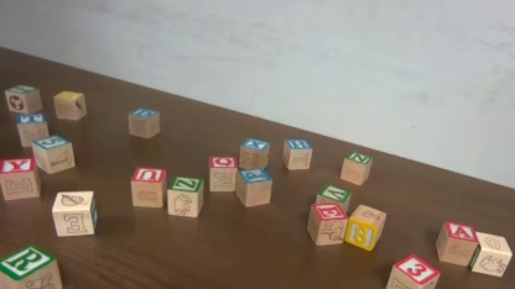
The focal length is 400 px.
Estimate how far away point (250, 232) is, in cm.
40.5
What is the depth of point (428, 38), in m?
0.543
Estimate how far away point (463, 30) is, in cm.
52.5
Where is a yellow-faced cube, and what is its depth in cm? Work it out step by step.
Position in the image: (368, 220)
Endpoints: (358, 246), (371, 208)
Size in pixels = sqrt((371 - 358)^2 + (246 - 208)^2) = 40 px
Actual size: about 4.0 cm
Depth = focal length * actual size / size in pixels = 400 * 4.0 / 40 = 40.0 cm
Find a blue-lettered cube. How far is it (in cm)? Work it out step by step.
Position in the image: (254, 183)
Endpoints: (254, 169), (254, 205)
Size in pixels = 205 - 169 = 36 px
Actual size: about 4.0 cm
Depth = focal length * actual size / size in pixels = 400 * 4.0 / 36 = 44.4 cm
